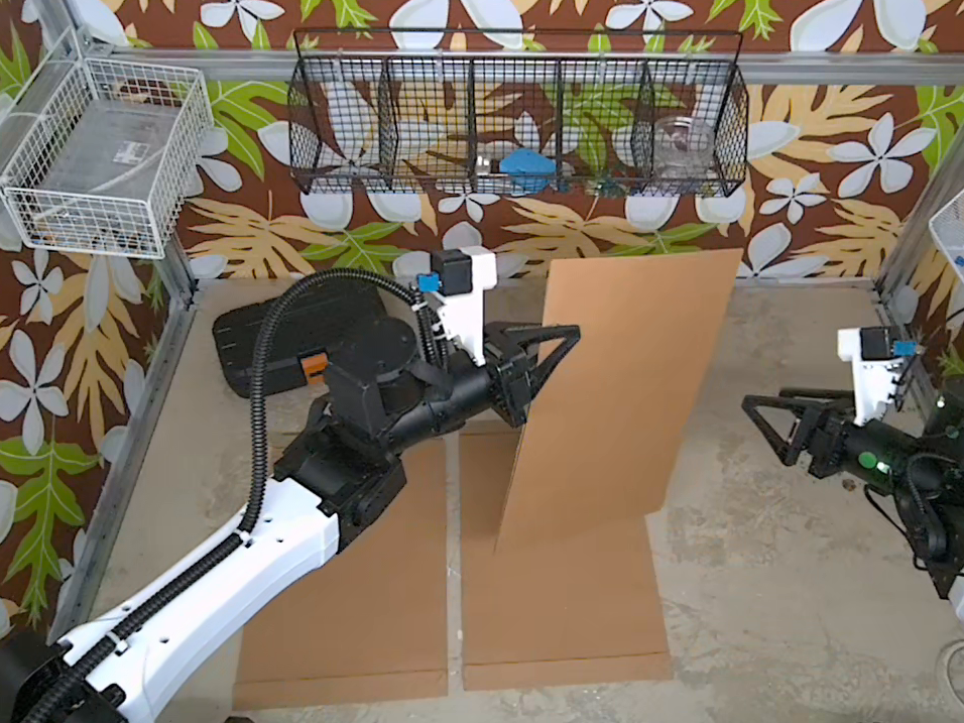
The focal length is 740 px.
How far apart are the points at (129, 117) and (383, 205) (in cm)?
36.5
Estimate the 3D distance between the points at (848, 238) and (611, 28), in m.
0.557
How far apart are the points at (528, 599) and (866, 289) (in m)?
0.807
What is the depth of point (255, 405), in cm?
51.8
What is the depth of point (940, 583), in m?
0.580
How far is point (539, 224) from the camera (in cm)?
118.5
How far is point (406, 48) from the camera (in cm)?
94.8
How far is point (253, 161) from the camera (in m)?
1.092
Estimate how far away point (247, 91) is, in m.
0.990
